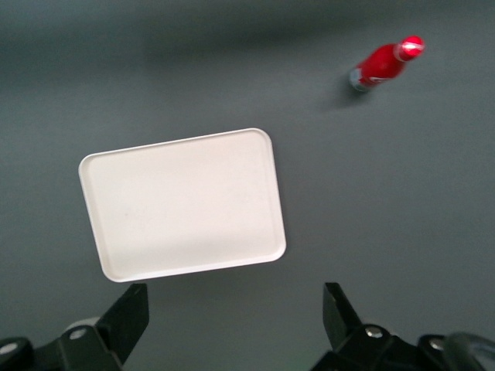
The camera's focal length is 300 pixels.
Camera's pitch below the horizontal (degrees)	82°
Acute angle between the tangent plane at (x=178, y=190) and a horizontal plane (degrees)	0°
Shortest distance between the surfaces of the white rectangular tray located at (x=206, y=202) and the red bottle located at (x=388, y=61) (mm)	178 mm
